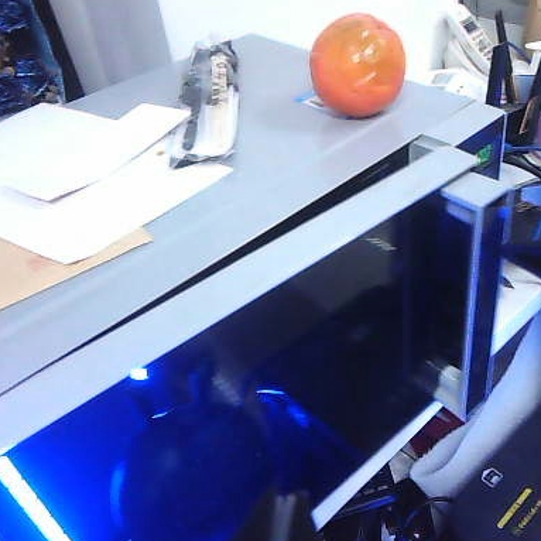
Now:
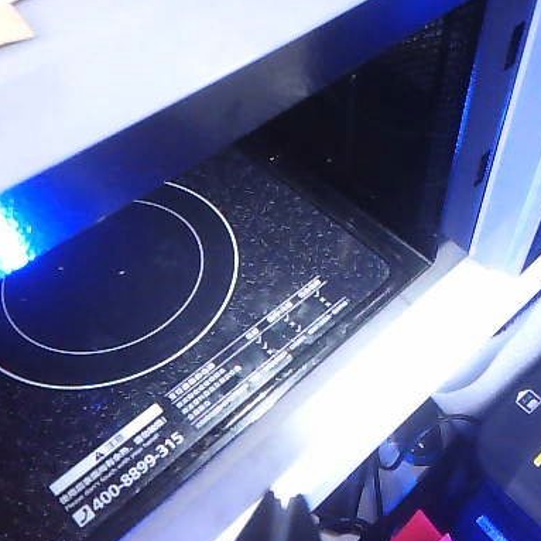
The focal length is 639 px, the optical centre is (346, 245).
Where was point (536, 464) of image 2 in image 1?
[499, 527]
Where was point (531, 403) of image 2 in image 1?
[494, 478]
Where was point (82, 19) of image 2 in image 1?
[172, 231]
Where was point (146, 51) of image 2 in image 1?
[200, 242]
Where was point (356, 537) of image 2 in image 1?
out of view
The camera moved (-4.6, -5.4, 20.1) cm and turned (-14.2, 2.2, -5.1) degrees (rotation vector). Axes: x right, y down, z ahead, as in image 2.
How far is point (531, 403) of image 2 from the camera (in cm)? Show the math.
Match in image 1: (494, 478)
Lens distortion: small
Corrected for the turn = (494, 478) rotated by (14.2, -2.2, 5.1) degrees = (447, 320)
Shift in x = 447 - 531 = -84 px
Pixels from centre = 447 - 346 = 101 px
Depth = (focal length * move right - pixels from centre * move ahead) / shift = (639 * (-4.6) - 101 * 20.1) / (-84) = (-2939.4 - 2030.1) / (-84) = -4969.5 / (-84) = 59.2 cm
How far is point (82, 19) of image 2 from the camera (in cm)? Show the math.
Match in image 1: (172, 231)
Lens distortion: small
Corrected for the turn = (172, 231) rotated by (14.2, -2.2, 5.1) degrees = (147, 50)
Shift in x = 147 - 82 = 65 px
Pixels from centre = 147 - 346 = -199 px
Depth = (focal length * move right - pixels from centre * move ahead) / shift = (639 * (-4.6) - (-199) * 20.1) / 65 = (-2939.4 - (-3999.9)) / 65 = 1060.5 / 65 = 16.3 cm
